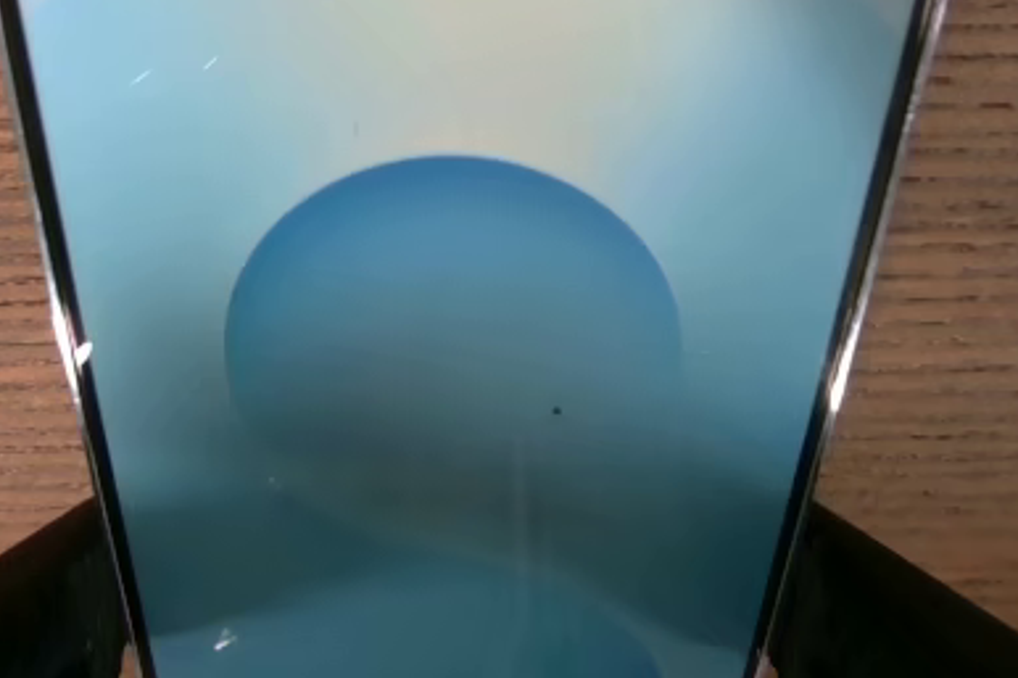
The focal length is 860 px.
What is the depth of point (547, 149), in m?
0.072
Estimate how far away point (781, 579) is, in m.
0.090
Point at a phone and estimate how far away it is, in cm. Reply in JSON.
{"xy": [465, 51], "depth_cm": 6.9}
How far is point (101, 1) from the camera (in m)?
0.067
